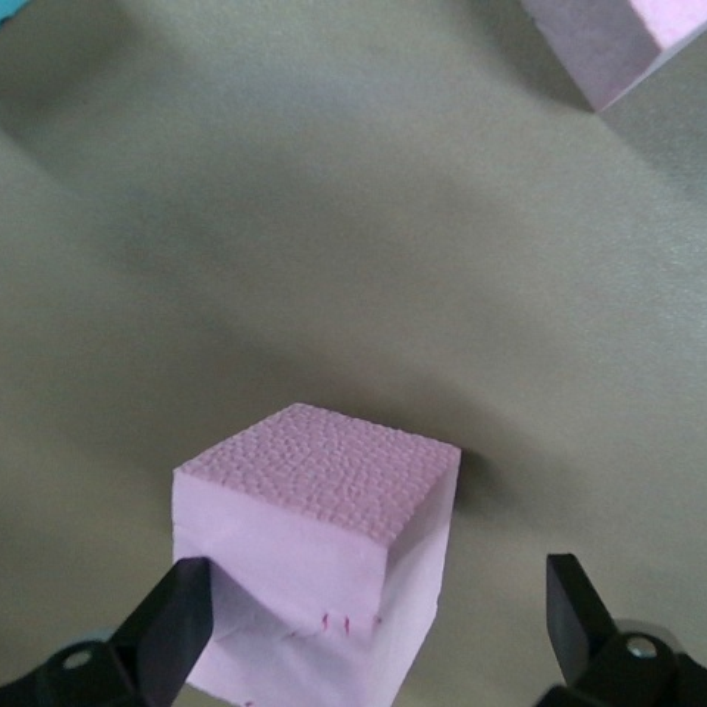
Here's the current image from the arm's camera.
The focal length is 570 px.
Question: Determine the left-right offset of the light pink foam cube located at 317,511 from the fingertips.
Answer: 1.3 centimeters to the left

